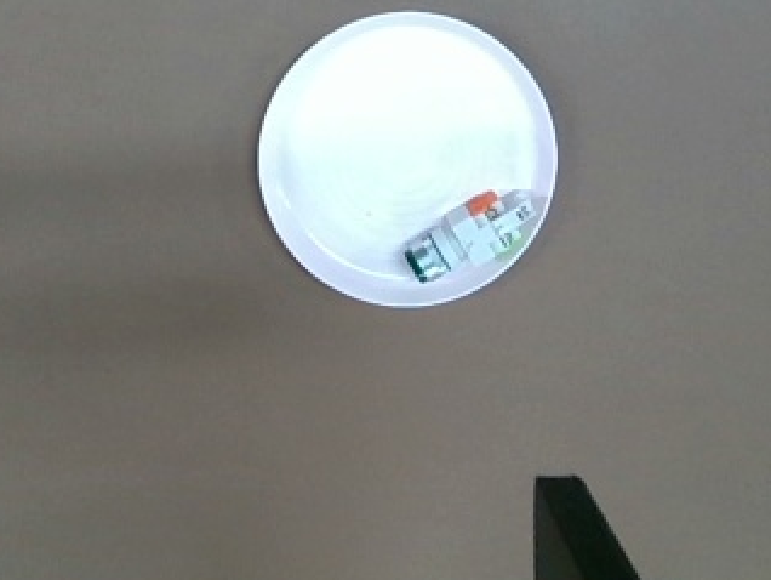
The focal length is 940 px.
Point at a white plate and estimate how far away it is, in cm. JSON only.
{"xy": [403, 115], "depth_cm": 59.0}
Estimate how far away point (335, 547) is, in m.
0.64
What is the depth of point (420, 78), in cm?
58.5
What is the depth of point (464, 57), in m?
0.58
